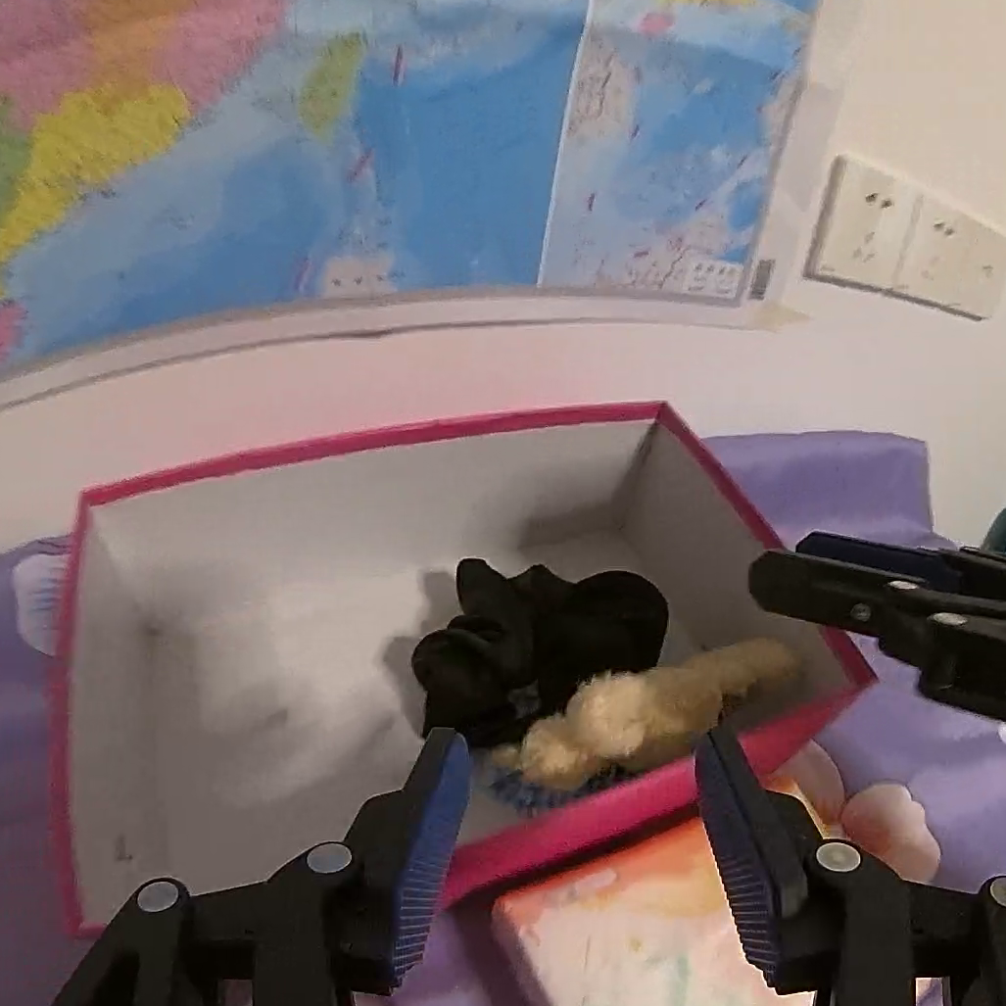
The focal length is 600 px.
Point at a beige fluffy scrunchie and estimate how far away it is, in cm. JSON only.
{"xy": [659, 703], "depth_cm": 20.6}
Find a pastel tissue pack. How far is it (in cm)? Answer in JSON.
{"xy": [659, 968], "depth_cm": 15.9}
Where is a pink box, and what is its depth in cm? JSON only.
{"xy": [120, 684], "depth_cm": 19.7}
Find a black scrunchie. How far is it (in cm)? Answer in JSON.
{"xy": [542, 635], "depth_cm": 25.5}
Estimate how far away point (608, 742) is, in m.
0.196
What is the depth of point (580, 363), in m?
0.324
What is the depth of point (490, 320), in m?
0.283
